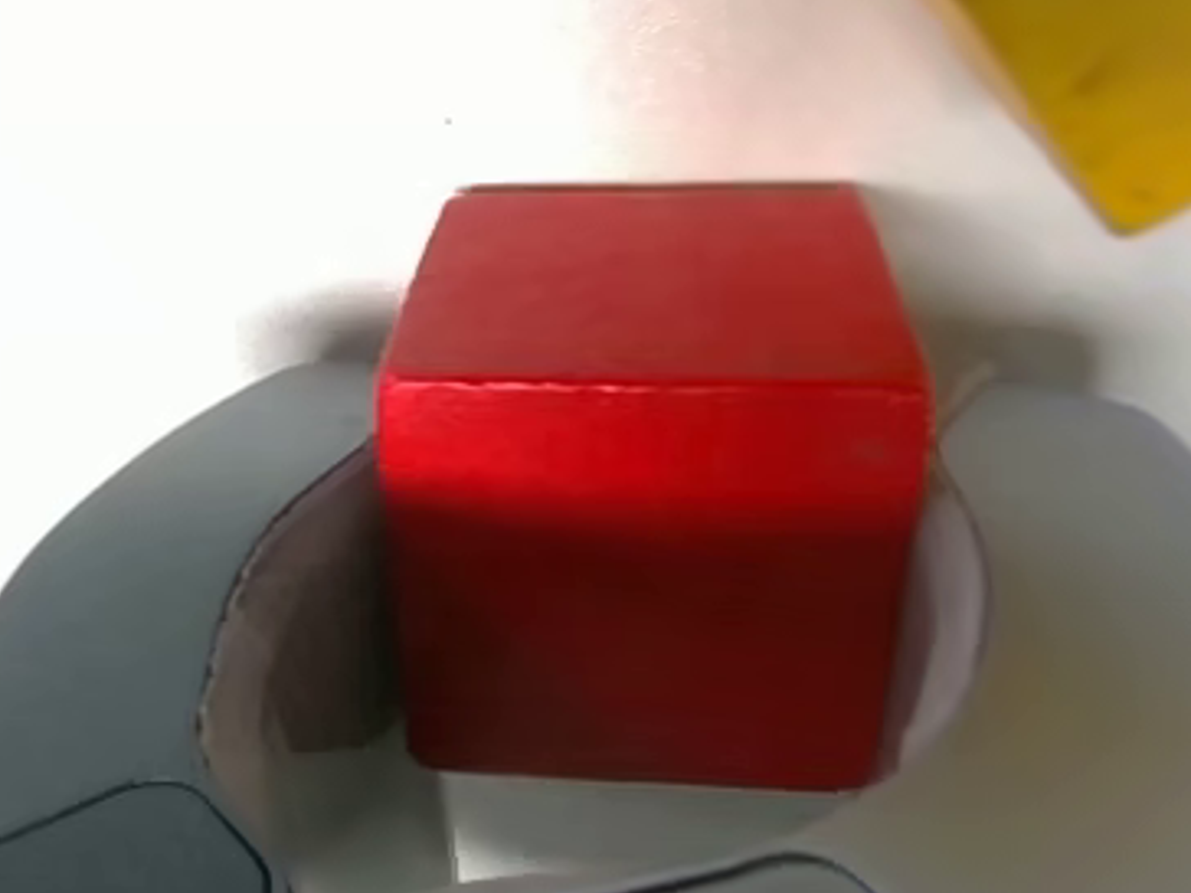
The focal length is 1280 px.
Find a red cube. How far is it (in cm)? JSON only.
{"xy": [656, 400], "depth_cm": 9.1}
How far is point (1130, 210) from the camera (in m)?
0.08
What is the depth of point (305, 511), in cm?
9.7
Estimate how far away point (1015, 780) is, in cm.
6.6
